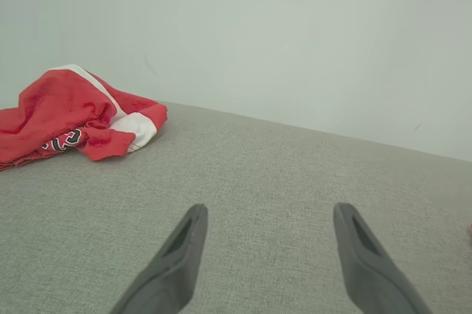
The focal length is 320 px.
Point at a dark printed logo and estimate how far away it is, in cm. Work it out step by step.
Position in the image: (66, 141)
Edge pixels: (47, 150), (80, 135)
Size in the image = √((80 − 47)² + (150 − 135)²) = 36 px
Actual size ≈ 3.8 cm
Depth = focal length × actual size / size in the image = 320 × 3.8 / 36 = 33.8 cm
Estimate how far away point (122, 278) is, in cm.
21.9
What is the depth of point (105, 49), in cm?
64.5
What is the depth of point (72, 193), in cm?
28.0
